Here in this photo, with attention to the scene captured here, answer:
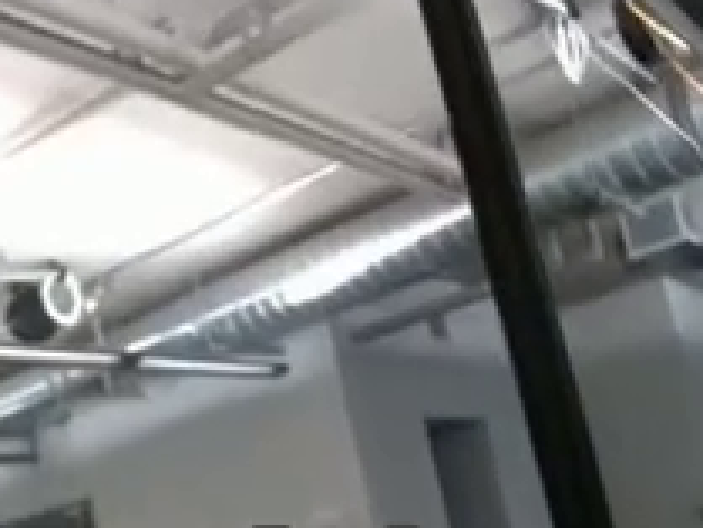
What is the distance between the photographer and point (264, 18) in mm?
3689

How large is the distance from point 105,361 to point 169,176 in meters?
1.31

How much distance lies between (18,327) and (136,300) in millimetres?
644

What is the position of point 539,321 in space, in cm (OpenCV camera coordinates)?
(14.0, 4.6, 84.4)

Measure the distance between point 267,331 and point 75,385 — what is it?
1107mm

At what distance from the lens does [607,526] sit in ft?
2.61

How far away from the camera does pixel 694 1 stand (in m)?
3.05

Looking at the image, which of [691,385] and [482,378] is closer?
[691,385]

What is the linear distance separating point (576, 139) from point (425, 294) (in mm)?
1426

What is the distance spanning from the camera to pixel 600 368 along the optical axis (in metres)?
5.62

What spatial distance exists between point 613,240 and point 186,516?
8.619 feet

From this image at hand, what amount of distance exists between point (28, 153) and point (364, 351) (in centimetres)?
237.5

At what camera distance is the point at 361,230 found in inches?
211.87

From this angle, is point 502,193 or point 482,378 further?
point 482,378

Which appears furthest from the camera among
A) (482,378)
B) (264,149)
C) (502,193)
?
(482,378)

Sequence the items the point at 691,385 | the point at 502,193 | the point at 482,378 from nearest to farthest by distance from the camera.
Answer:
the point at 502,193
the point at 691,385
the point at 482,378

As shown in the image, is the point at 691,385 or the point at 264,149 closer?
the point at 264,149

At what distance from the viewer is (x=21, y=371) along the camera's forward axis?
5.68m

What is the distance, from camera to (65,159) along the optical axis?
433.4 centimetres

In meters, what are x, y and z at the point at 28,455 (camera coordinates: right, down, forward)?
(-1.790, 1.057, 5.799)

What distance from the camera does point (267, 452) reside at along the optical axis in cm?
573.9

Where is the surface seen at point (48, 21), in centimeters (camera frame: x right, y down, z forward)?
(-92.3, -72.6, 330.8)

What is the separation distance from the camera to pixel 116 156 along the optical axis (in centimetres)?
442.3
